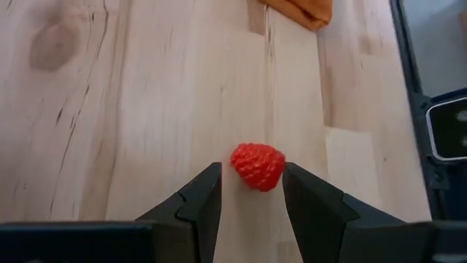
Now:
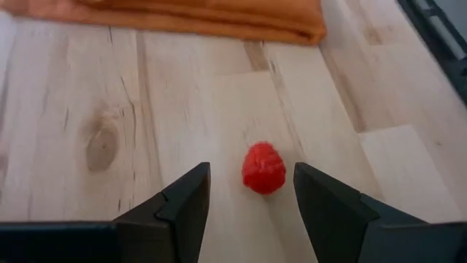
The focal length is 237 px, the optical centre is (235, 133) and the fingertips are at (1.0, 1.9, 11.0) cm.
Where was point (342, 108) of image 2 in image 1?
[320, 99]
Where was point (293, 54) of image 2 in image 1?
[292, 30]
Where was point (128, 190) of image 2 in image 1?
[74, 102]
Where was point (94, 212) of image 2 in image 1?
[23, 115]
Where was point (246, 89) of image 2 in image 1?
[236, 45]
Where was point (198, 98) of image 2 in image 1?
[184, 34]
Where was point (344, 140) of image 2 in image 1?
[312, 130]
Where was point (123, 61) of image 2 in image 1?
out of view
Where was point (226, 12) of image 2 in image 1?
out of view
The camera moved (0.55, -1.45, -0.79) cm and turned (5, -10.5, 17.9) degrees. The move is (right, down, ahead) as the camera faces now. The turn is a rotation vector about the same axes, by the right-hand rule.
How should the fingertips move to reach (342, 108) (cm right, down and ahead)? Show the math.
Same point in image 1: (320, 99)
Lens distortion: small
Corrected for the turn = (320, 99) rotated by (-5, 10.5, -17.9) degrees = (358, 85)
Parallax in y = 85 - 108 = -23 px
Pixels from centre = 85 - 133 = -48 px
Depth = (focal length * move down - pixels from centre * move ahead) / parallax = (237 * (-1.45) - (-48) * (-0.79)) / (-23) = (-343.65 - 37.92) / (-23) = -381.57 / (-23) = 16.6 cm
Right of the camera = (x - centre x) * depth / focal length = (342 - 235) * 16.6 / 237 = 7.5 cm
Down from the camera = (y - centre y) * depth / focal length = (108 - 133) * 16.6 / 237 = -1.8 cm
From the fingertips = (right, down, depth) - fingertips = (7.5, -1.8, 16.6) - (1.0, 1.9, 11.0) = (6.5, -3.7, 5.6) cm
Between the fingers? no
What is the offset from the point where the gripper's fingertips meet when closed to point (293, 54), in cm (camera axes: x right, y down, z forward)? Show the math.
Same point in image 1: (292, 30)
Lens distortion: small
Corrected for the turn = (292, 30) rotated by (-5, 10.5, -17.9) degrees = (304, 30)
Parallax in y = 30 - 54 = -24 px
Pixels from centre = 30 - 133 = -103 px
Depth = (focal length * move down - pixels from centre * move ahead) / parallax = (237 * (-1.45) - (-103) * (-0.79)) / (-24) = (-343.65 - 81.37) / (-24) = -425.02 / (-24) = 17.7 cm
Right of the camera = (x - centre x) * depth / focal length = (293 - 235) * 17.7 / 237 = 4.3 cm
Down from the camera = (y - centre y) * depth / focal length = (54 - 133) * 17.7 / 237 = -5.9 cm
From the fingertips = (right, down, depth) - fingertips = (4.3, -5.9, 17.7) - (1.0, 1.9, 11.0) = (3.3, -7.8, 6.7) cm
Between the fingers? no
